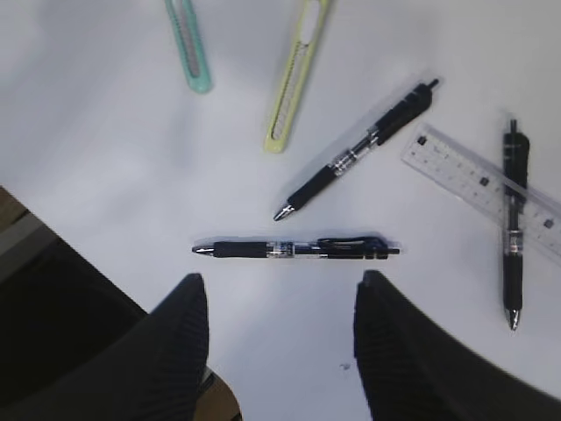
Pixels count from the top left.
the spot at pixel <391, 404> depth estimate:
90 millimeters
Euclidean distance the spot at pixel <316, 371> to the spot at pixel <391, 404>:
255 millimeters
the spot at pixel <397, 214> ↔ the spot at pixel <287, 60> distance:
134 millimeters
line length the spot at pixel <308, 103> to the spot at pixel <39, 73>:
193 millimeters
the spot at pixel <79, 219> depth:
321 millimeters
